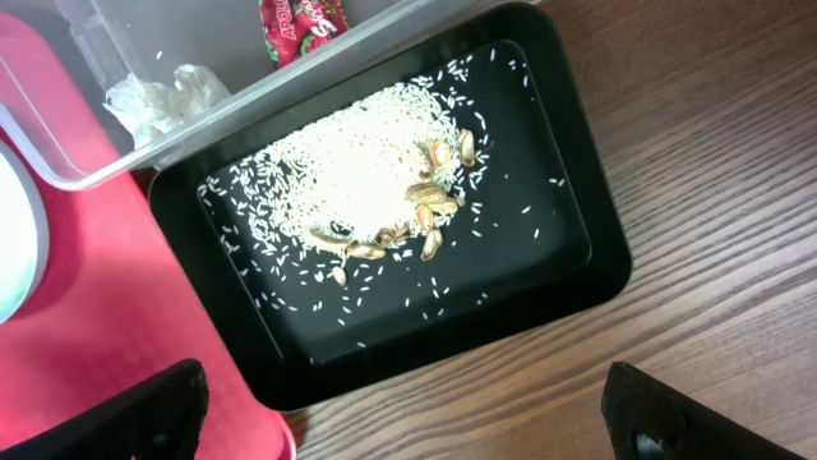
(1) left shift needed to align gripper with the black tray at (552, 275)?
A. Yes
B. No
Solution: B. No
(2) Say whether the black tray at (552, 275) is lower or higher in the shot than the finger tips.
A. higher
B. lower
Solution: A. higher
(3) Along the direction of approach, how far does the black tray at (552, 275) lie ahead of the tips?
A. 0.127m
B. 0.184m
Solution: B. 0.184m
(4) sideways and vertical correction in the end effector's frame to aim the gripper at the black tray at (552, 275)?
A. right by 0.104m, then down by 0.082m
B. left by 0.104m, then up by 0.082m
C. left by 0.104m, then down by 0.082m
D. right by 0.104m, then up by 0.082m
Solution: A. right by 0.104m, then down by 0.082m
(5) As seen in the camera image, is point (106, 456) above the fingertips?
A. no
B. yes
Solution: A. no
